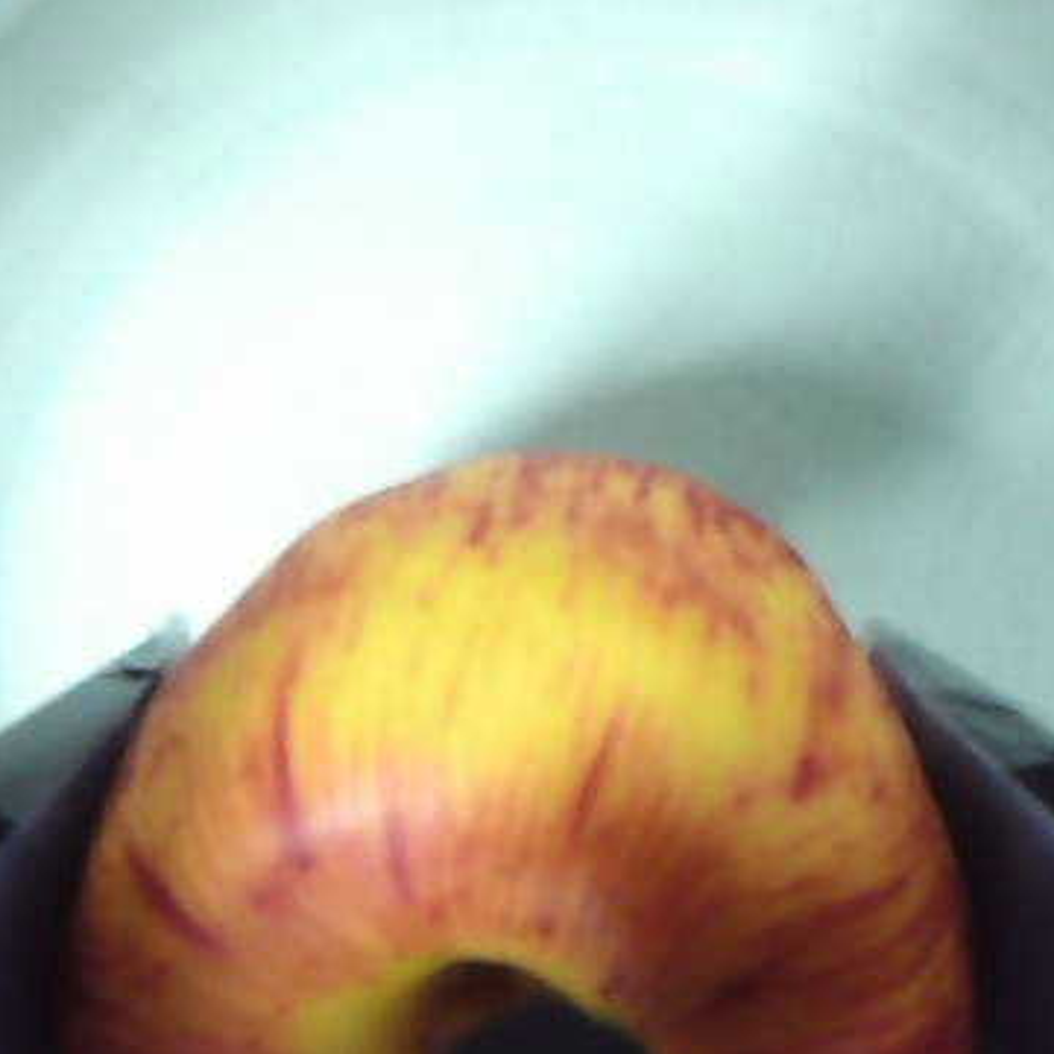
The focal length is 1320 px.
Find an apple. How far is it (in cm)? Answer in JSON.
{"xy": [540, 727], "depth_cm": 8.1}
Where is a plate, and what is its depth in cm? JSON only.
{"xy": [727, 112], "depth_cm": 15.2}
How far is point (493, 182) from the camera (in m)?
0.157
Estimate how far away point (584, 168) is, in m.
0.155
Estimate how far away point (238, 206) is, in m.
0.162
